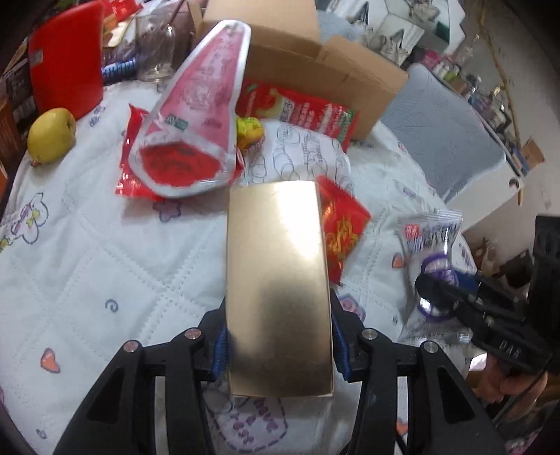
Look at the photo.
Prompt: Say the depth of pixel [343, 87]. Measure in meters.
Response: 0.177 m

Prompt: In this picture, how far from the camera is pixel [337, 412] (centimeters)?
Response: 9.5 cm

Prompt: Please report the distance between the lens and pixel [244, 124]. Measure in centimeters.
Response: 14.1 cm

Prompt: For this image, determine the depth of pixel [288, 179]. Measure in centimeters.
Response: 14.7 cm

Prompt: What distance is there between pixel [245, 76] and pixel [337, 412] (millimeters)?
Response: 263 mm

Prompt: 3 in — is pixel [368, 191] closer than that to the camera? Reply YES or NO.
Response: NO

